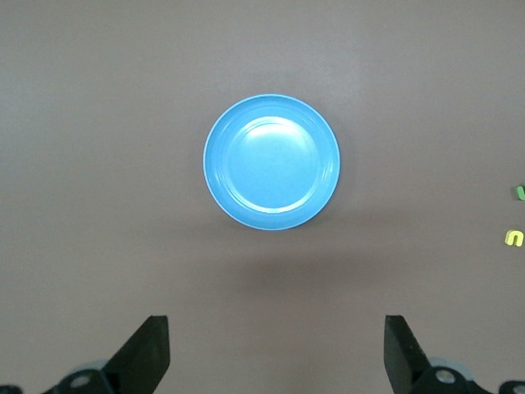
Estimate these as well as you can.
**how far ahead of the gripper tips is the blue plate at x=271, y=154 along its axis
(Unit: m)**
0.390 m

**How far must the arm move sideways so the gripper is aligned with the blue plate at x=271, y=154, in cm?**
left: 3.3 cm

